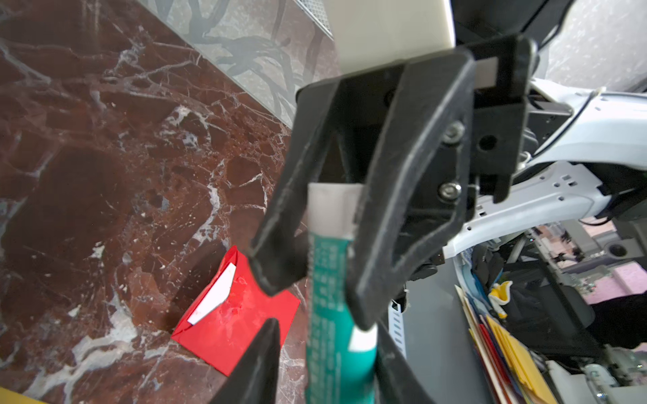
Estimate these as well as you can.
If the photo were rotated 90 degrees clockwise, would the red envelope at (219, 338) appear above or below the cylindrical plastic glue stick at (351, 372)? above
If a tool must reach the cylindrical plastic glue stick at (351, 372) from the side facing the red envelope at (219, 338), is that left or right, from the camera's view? left
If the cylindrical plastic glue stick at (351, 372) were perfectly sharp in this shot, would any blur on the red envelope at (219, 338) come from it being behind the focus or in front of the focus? behind the focus
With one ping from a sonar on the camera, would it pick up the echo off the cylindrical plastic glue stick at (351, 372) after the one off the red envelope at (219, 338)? no
